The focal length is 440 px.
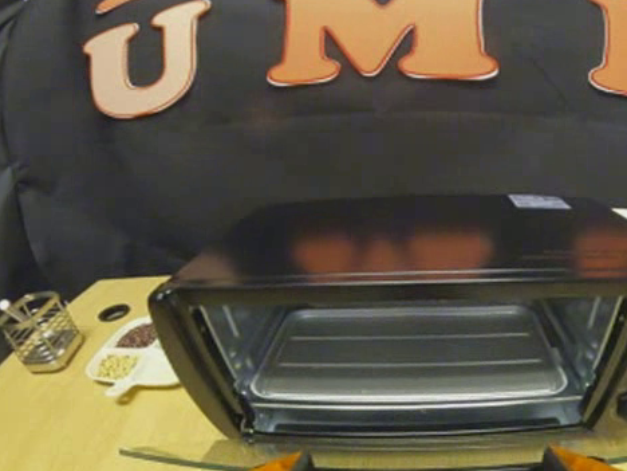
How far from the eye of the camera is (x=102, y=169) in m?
0.93

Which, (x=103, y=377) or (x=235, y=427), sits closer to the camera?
(x=235, y=427)

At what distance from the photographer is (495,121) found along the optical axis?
0.70 metres

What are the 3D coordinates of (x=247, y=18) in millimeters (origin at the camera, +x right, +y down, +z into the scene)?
(-152, -468, 724)

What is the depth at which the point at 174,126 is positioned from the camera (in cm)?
84.8

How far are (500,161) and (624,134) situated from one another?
0.25 m

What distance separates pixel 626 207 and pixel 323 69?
637mm

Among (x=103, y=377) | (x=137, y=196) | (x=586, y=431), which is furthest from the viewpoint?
(x=137, y=196)

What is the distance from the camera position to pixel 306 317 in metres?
0.46

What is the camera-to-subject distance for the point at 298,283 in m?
0.26

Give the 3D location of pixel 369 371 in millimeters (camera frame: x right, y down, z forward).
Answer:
(45, 133, 358)

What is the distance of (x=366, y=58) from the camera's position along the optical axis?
72.1cm

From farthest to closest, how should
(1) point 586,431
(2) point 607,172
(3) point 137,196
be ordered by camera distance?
(3) point 137,196
(2) point 607,172
(1) point 586,431

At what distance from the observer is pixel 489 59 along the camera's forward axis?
2.179ft

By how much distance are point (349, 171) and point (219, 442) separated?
584mm

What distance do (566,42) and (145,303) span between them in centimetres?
88.4

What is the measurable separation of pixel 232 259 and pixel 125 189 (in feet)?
2.40

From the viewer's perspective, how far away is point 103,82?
33.15 inches

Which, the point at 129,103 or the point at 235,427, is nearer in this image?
the point at 235,427

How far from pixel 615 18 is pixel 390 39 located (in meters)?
0.41

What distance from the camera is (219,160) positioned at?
857 millimetres

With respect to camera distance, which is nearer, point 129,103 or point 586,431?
point 586,431

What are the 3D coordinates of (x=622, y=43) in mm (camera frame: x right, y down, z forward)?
(497, -431, 568)
